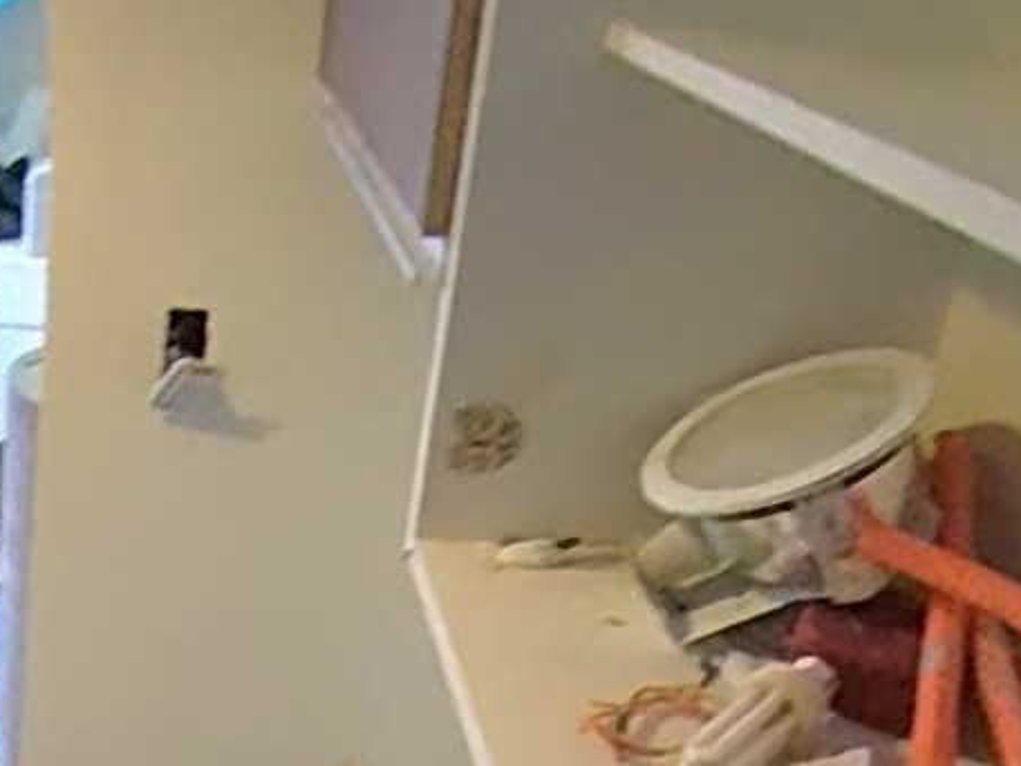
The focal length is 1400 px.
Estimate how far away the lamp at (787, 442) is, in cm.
87.3
